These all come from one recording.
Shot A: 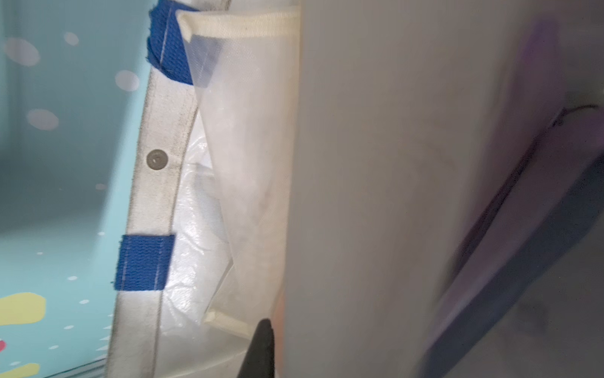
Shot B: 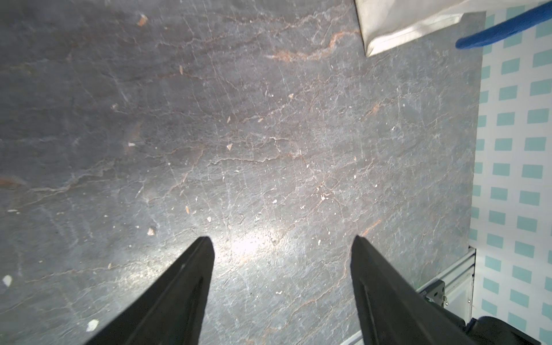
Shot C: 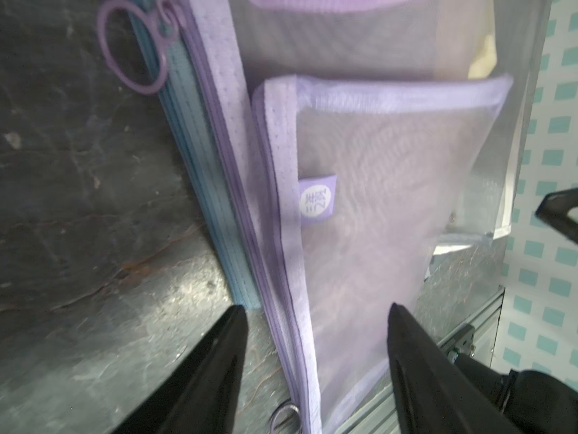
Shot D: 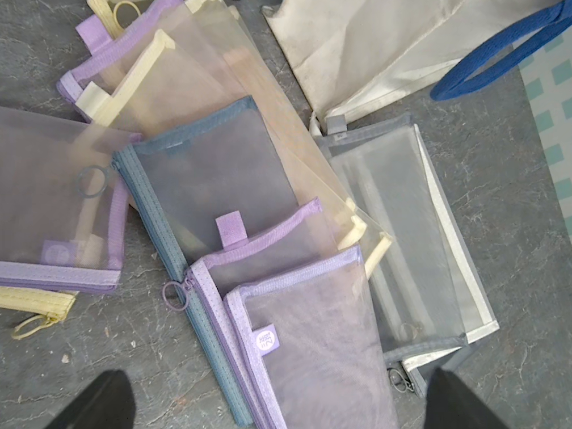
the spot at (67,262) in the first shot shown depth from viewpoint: 14.0 inches.
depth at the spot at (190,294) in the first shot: 7.6 inches.
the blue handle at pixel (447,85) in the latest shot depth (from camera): 15.6 inches.
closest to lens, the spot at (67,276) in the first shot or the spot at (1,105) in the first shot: The spot at (1,105) in the first shot.
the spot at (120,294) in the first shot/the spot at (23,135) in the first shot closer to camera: The spot at (120,294) in the first shot.
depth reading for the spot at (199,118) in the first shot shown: 6.5 inches.
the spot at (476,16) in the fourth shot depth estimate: 12.3 inches.
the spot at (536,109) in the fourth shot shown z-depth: 28.5 inches.
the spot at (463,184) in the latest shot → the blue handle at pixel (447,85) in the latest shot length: 7.3 inches.
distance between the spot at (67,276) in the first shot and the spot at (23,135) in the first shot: 10.2 inches.
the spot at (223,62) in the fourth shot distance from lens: 12.8 inches.
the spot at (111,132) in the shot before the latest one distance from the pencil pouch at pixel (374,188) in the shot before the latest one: 4.5 inches.
